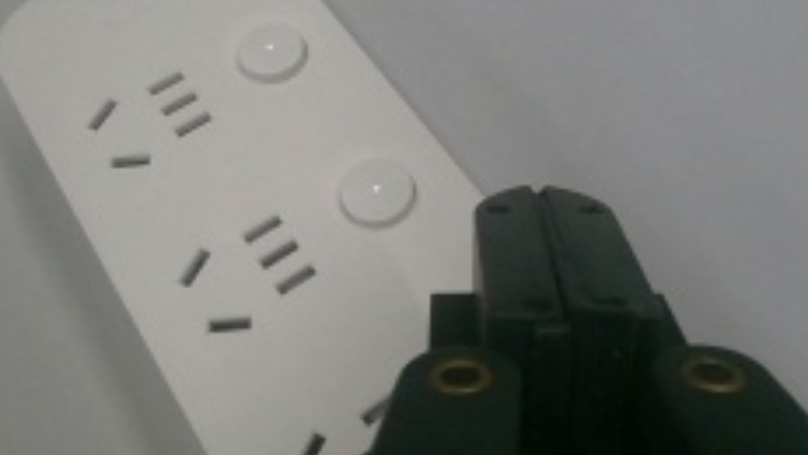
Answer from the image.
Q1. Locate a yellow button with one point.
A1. I can't tell, because I don't see any yellow button.

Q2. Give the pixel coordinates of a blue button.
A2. The camera can't see the blue button from here.

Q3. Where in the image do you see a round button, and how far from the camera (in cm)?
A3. (379, 194), 15 cm

